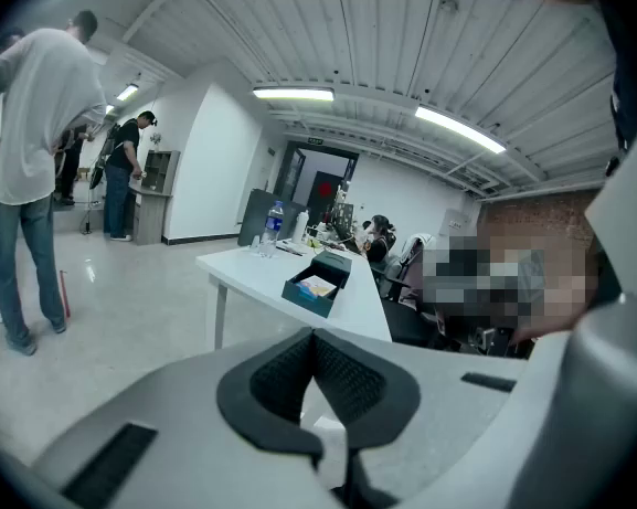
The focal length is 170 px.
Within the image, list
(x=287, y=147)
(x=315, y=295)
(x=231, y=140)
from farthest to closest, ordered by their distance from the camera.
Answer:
1. (x=287, y=147)
2. (x=231, y=140)
3. (x=315, y=295)

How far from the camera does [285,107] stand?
100.94 inches

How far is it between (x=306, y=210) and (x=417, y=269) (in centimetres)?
143.7

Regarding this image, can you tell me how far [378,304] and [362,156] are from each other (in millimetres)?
4145

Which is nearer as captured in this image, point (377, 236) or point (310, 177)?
point (377, 236)

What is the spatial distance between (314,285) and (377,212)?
378.4 centimetres

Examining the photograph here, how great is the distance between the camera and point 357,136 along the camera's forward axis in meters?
3.241

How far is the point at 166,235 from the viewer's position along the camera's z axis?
185.7 cm

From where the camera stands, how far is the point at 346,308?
1.536ft

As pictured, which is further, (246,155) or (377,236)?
(246,155)

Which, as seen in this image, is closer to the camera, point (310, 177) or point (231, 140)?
point (231, 140)

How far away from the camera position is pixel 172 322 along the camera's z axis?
902 millimetres

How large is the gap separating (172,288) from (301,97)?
2.671m

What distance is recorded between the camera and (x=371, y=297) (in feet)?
1.989

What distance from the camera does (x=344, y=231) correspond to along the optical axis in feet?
5.210

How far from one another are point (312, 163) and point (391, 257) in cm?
355.4

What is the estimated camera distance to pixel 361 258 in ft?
4.440

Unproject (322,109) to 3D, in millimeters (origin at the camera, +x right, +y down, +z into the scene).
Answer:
(98, -2607, 2415)

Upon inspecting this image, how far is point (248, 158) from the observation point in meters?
2.794

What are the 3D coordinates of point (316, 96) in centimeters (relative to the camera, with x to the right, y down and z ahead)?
(-1.2, -198.0, 159.9)

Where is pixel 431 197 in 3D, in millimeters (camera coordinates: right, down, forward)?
(2674, -1341, 3404)

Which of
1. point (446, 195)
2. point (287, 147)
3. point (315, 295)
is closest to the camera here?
point (315, 295)

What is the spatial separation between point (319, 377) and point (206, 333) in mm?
674
